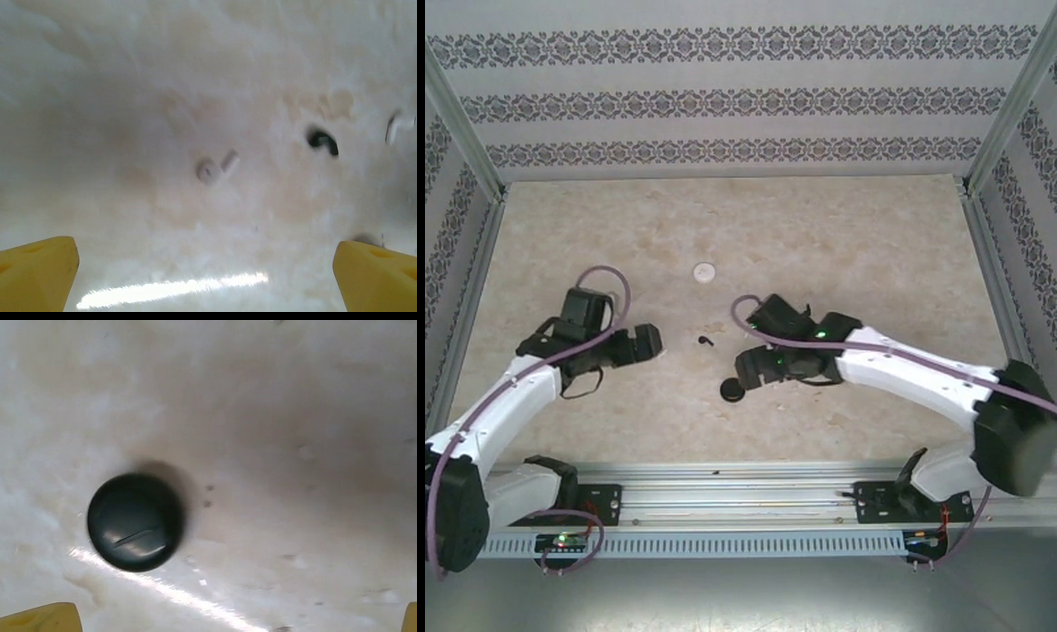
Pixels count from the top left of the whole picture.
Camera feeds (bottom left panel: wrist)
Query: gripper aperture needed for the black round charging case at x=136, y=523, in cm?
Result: Close to 4.7 centimetres.
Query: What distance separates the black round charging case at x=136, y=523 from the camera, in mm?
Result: Roughly 169 millimetres.
